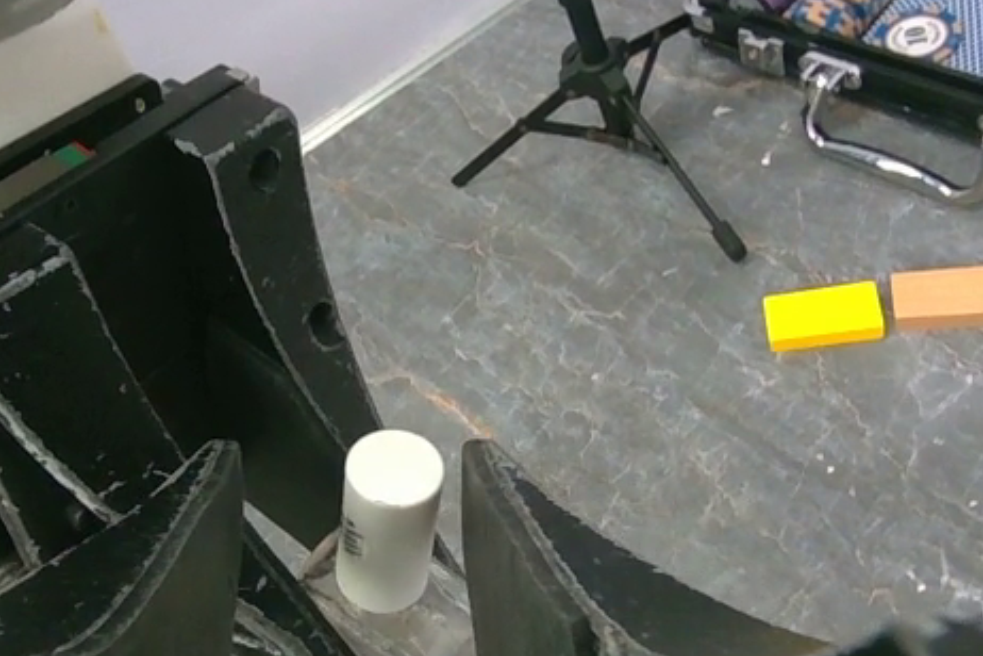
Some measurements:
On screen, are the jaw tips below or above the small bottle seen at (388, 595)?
Above.

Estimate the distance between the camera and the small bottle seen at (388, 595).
15.6 cm.

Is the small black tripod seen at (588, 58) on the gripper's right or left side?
Right.

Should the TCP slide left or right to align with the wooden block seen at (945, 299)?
Right.

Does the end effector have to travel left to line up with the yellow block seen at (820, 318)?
No.

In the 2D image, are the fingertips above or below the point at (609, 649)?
Above.

